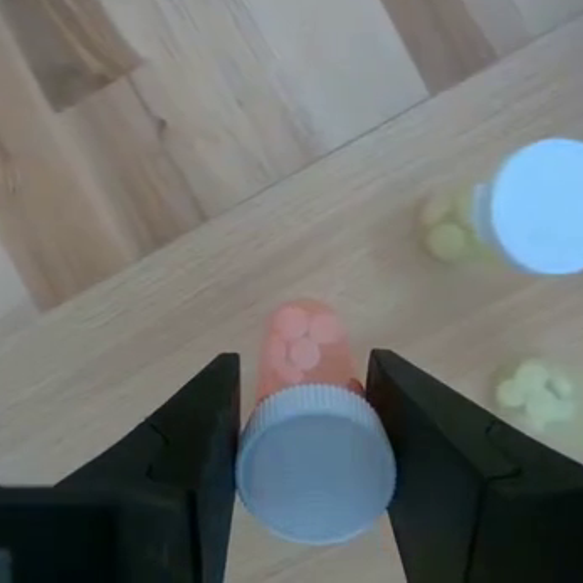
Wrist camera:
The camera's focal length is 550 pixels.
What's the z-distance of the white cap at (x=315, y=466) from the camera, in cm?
8.5 centimeters
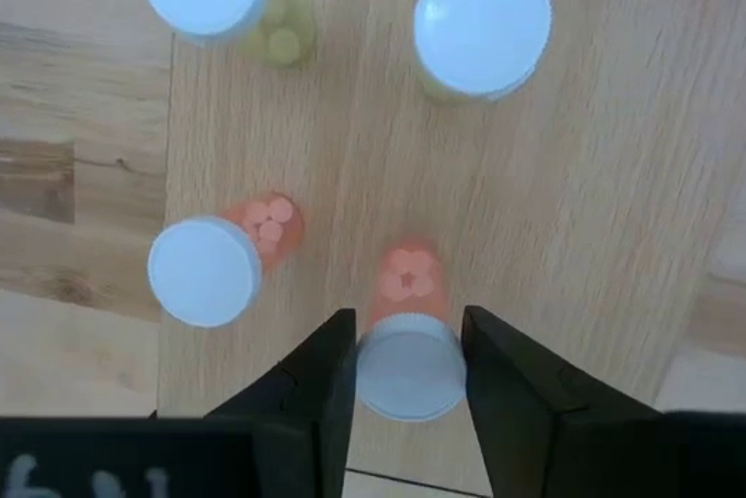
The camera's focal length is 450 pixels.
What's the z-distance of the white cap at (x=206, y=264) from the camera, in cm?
10.5 centimeters
